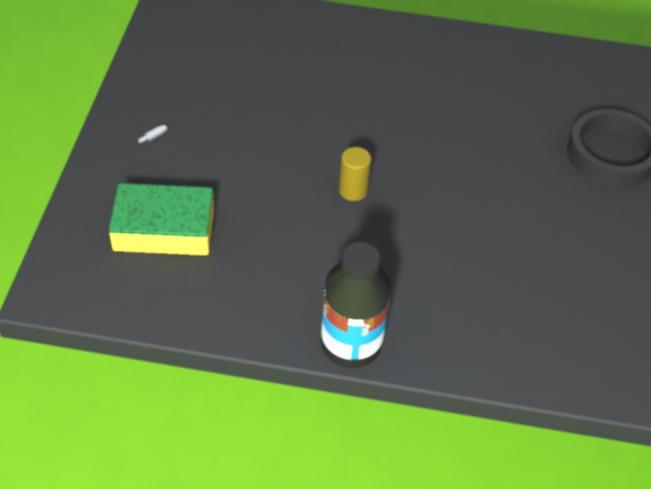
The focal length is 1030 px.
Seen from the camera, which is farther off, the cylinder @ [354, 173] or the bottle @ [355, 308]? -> The cylinder.
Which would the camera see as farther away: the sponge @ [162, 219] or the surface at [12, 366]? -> The surface at [12, 366].
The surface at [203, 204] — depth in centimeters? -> About 98.1 cm.
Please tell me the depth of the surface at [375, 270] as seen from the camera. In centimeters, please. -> About 83.1 cm.
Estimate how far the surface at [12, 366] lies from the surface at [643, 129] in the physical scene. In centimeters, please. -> About 103.2 cm.
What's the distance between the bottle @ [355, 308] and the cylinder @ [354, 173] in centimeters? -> About 20.0 cm.
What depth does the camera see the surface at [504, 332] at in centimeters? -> About 94.3 cm.
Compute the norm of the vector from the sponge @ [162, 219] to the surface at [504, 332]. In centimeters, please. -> About 33.5 cm.
